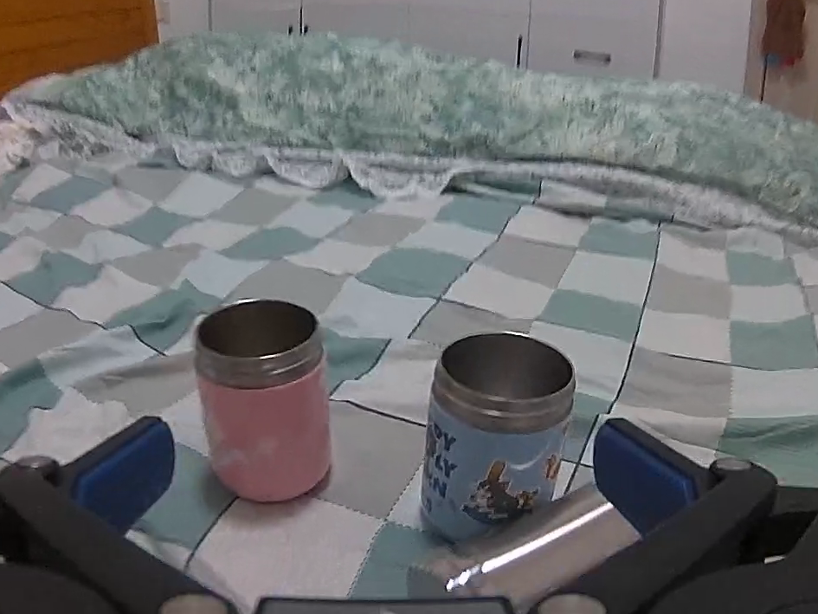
With 12 o'clock as straight ahead, which is closer to the direction of the smooth silver metal cylinder seen at (545, 543) for a viewer at the camera looking where it looks: 3 o'clock or 9 o'clock?

3 o'clock

Scanning the photo from right to left, which object comes up first: the pink cup seen at (266, 397) or the smooth silver metal cylinder seen at (545, 543)?

the smooth silver metal cylinder

The pink cup seen at (266, 397) sits toward which compass direction, east or west, if this photo was taken with the camera level and looking north?

west

Ranking the objects by how close they appear to the image's bottom edge, closest first, does the smooth silver metal cylinder seen at (545, 543) rank above the blue cup seen at (502, 436)?

yes

